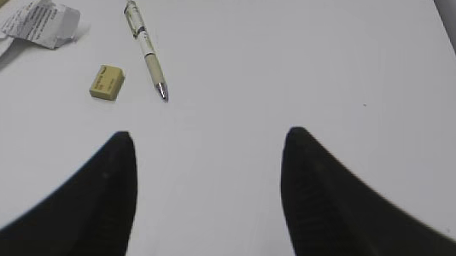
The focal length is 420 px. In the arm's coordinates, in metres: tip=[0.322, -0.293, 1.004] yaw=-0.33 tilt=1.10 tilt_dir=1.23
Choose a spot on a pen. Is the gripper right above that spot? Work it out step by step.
Pen: pixel (146, 46)
Spot straight below the gripper: below the image
Offset right in the image ~ -0.059 m
Offset up in the image ~ 0.237 m
Image right, in the arm's axes = (cos(yaw), sin(yaw)) = (cos(-0.33), sin(-0.33)) = (0.946, -0.324)
Image up, in the arm's axes = (-sin(yaw), cos(yaw)) = (0.324, 0.946)
Move = offset right * image right + offset up * image up = -0.059 * (0.946, -0.324) + 0.237 * (0.324, 0.946) = (0.021, 0.243) m
Target = tip + move = (0.322, -0.293) + (0.021, 0.243) = (0.343, -0.050) m
Distance to move = sqrt(0.021**2 + 0.243**2) = 0.244 m
Lined up (within 0.02 m)? 0.244 >= 0.02, so no
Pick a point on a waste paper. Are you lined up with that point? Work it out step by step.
Waste paper: pixel (31, 25)
Spot straight below the gripper: below the image
Offset right in the image ~ -0.171 m
Offset up in the image ~ 0.247 m
Image right, in the arm's axes = (cos(yaw), sin(yaw)) = (cos(-0.33), sin(-0.33)) = (0.946, -0.324)
Image up, in the arm's axes = (-sin(yaw), cos(yaw)) = (0.324, 0.946)
Move = offset right * image right + offset up * image up = -0.171 * (0.946, -0.324) + 0.247 * (0.324, 0.946) = (-0.082, 0.289) m
Target = tip + move = (0.322, -0.293) + (-0.082, 0.289) = (0.240, -0.004) m
Distance to move = sqrt((-0.082)**2 + 0.289**2) = 0.300 m
Lined up (within 0.02 m)? 0.300 >= 0.02, so no
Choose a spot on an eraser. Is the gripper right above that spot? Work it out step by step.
Eraser: pixel (107, 80)
Spot straight below the gripper: below the image
Offset right in the image ~ -0.092 m
Offset up in the image ~ 0.191 m
Image right, in the arm's axes = (cos(yaw), sin(yaw)) = (cos(-0.33), sin(-0.33)) = (0.946, -0.324)
Image up, in the arm's axes = (-sin(yaw), cos(yaw)) = (0.324, 0.946)
Move = offset right * image right + offset up * image up = -0.092 * (0.946, -0.324) + 0.191 * (0.324, 0.946) = (-0.025, 0.210) m
Target = tip + move = (0.322, -0.293) + (-0.025, 0.210) = (0.297, -0.083) m
Distance to move = sqrt((-0.025)**2 + 0.210**2) = 0.211 m
Lined up (within 0.02 m)? 0.211 >= 0.02, so no
